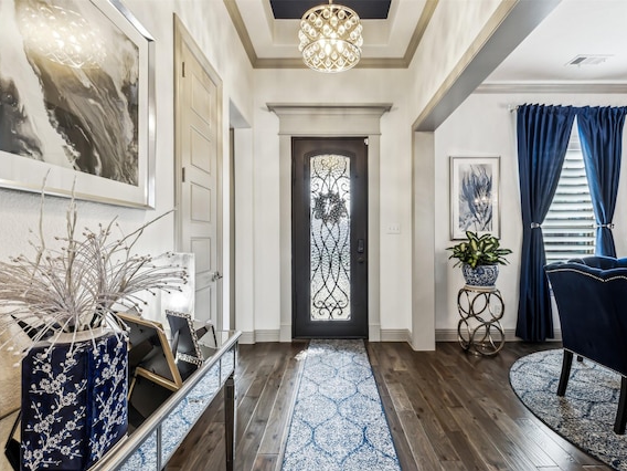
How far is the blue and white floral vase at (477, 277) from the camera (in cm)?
343.9
